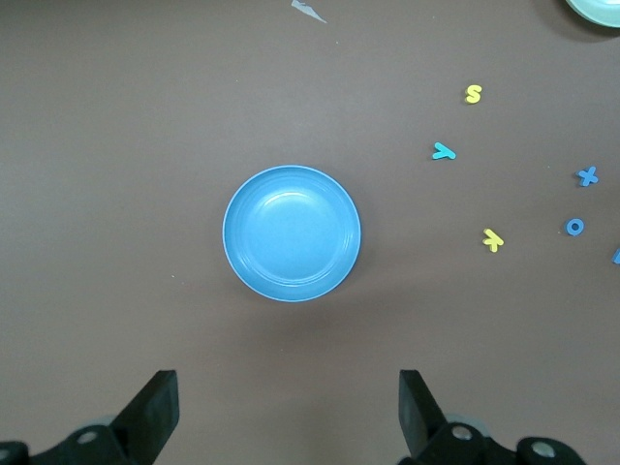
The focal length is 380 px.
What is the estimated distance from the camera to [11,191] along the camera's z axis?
1.823 feet

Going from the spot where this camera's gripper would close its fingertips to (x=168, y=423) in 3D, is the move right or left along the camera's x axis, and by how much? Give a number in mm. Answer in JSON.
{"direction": "left", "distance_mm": 45}

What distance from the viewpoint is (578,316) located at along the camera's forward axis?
0.575 metres

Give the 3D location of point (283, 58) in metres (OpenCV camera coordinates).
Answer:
(-0.042, -0.251, 0.526)

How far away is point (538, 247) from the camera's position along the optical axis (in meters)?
0.560

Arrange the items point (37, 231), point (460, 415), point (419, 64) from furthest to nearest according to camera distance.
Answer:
point (460, 415), point (37, 231), point (419, 64)

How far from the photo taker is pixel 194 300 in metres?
0.577

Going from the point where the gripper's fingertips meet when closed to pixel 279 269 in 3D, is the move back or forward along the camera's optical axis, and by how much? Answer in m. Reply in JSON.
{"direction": "forward", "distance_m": 0.395}

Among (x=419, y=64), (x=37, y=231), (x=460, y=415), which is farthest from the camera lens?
(x=460, y=415)

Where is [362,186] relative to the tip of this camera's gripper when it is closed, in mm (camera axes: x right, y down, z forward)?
(83, -136, 386)

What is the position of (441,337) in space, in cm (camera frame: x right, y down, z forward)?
(19.9, 15.7, 58.2)

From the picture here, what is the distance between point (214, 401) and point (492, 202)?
0.530m

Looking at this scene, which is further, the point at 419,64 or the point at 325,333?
the point at 325,333

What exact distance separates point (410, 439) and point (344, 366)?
47.7cm

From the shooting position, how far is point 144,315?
581 mm

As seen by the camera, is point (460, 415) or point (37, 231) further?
point (460, 415)

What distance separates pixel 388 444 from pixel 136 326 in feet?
1.467

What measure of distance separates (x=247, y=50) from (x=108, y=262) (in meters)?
0.375

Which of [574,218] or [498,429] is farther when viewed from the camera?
[498,429]

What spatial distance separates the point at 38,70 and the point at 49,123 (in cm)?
7.4

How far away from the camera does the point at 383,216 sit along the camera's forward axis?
1.826ft

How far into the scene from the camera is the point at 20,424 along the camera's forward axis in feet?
1.997

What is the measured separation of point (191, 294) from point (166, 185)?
16.9 centimetres

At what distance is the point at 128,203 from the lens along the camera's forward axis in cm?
55.7

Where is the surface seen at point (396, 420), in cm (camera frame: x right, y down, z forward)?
(13.5, 29.7, 60.1)

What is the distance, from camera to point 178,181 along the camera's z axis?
21.71 inches

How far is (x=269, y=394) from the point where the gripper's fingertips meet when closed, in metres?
0.477
